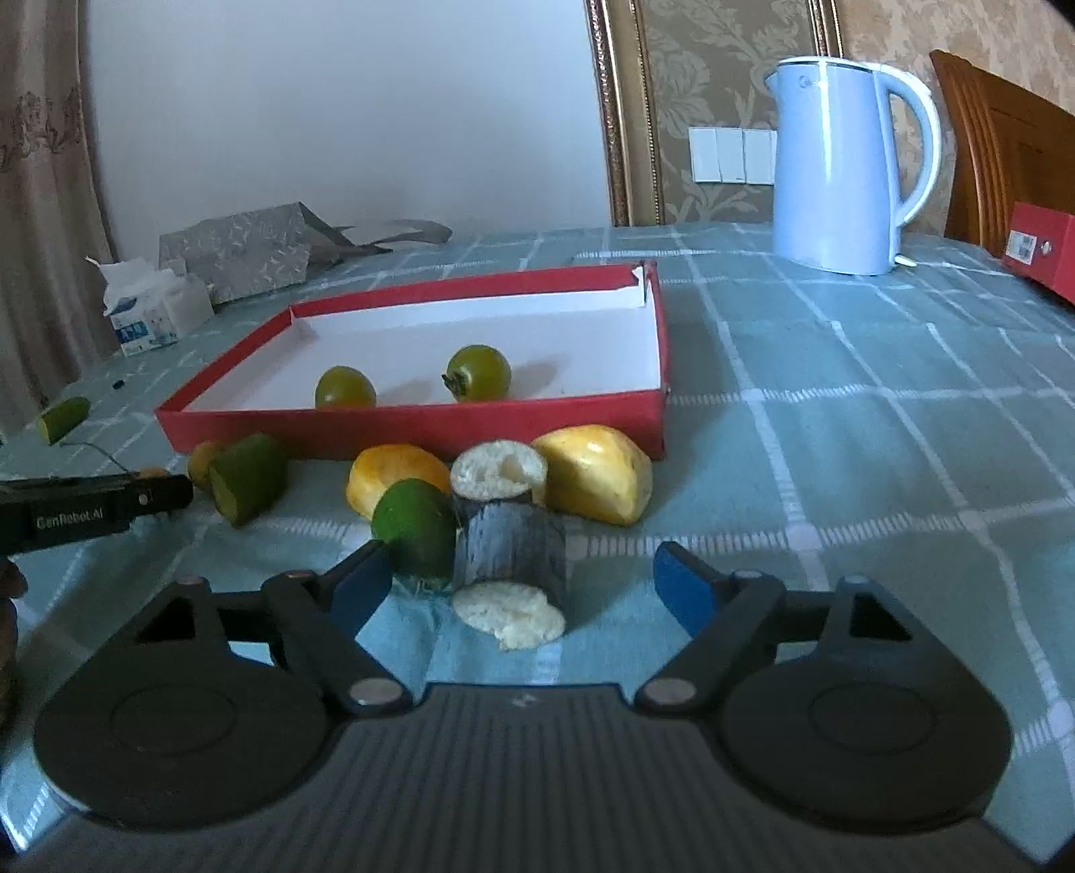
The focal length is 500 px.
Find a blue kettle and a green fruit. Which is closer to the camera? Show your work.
Blue kettle: at (841, 210), depth ≈ 39.4 cm
Green fruit: at (479, 374), depth ≈ 25.2 cm
Comparison: 25.2 < 39.4
Closer: green fruit
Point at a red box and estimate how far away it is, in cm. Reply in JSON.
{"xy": [584, 338], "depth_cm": 32.9}
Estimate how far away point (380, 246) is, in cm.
72.8
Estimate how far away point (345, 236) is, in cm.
70.8
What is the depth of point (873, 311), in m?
0.33
